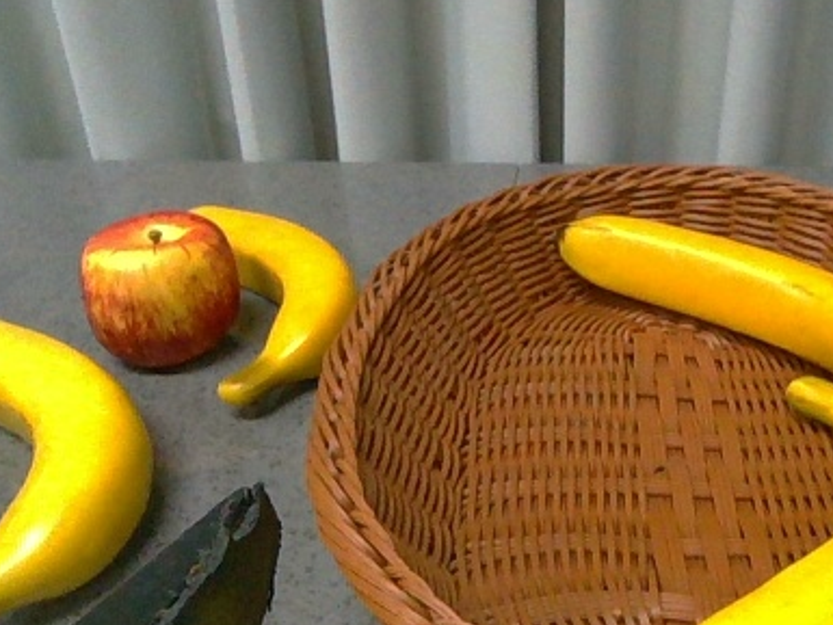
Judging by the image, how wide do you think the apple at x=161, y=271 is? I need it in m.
0.066 meters
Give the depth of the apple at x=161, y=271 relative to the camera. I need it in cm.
37.8 centimeters
